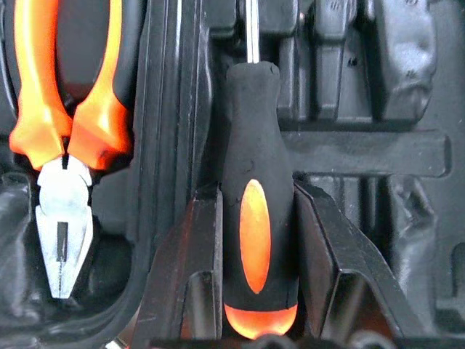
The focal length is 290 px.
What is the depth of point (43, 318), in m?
0.10
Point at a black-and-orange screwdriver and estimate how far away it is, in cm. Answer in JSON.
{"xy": [260, 279], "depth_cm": 7.5}
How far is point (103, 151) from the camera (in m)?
0.10
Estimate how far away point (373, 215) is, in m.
0.11
